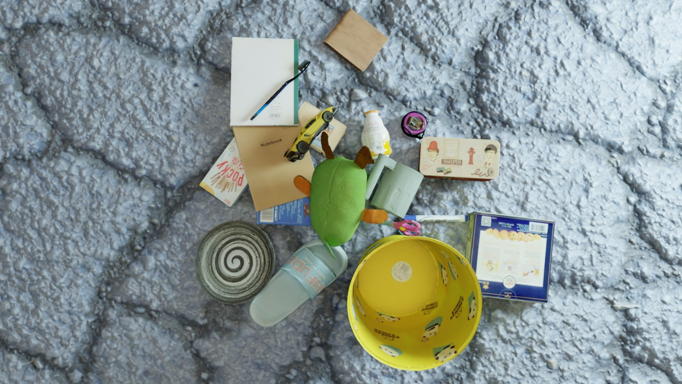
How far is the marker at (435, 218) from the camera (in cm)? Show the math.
Edge pixels: (403, 218), (467, 218)
True span parallel to the image plane ~ 14.3 cm
Span in pixels = 467 - 403 = 64 px
Focal length ~ 490 px
Depth = focal length * true span / span in pixels = 490 * 14.3 / 64 = 109.5 cm
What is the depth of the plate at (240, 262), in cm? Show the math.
Edge pixels: (235, 220), (235, 304)
True span parallel to the image plane ~ 18.1 cm
Span in pixels = 304 - 220 = 84 px
Depth = focal length * true span / span in pixels = 490 * 18.1 / 84 = 105.6 cm
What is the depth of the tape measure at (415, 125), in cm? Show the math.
Edge pixels: (418, 111), (409, 136)
True span parallel to the image plane ~ 5.9 cm
Span in pixels = sqrt((418 - 409)**2 + (136 - 111)**2) = 27 px
Depth = focal length * true span / span in pixels = 490 * 5.9 / 27 = 107.1 cm
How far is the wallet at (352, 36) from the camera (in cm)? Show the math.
Edge pixels: (336, 24), (376, 55)
True span parallel to the image plane ~ 11.4 cm
Span in pixels = sqrt((376 - 336)**2 + (55 - 24)**2) = 51 px
Depth = focal length * true span / span in pixels = 490 * 11.4 / 51 = 109.5 cm
